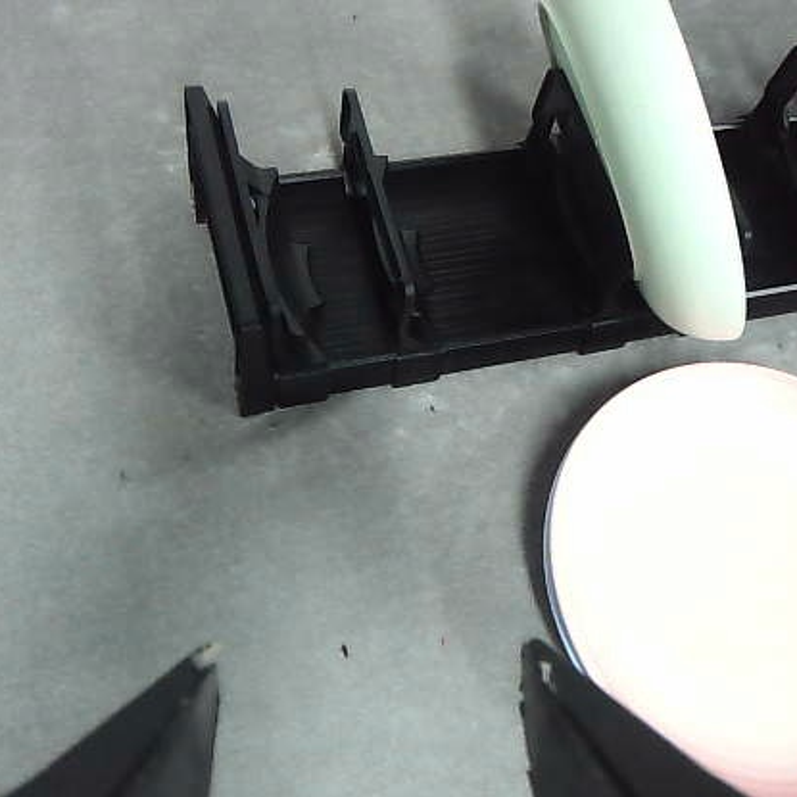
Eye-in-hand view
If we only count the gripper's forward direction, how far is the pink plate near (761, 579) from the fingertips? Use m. Approximately 0.255 m.
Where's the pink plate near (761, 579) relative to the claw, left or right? Right.
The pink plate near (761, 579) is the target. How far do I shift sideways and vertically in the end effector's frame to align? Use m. 0.179 m right and 0.121 m down.
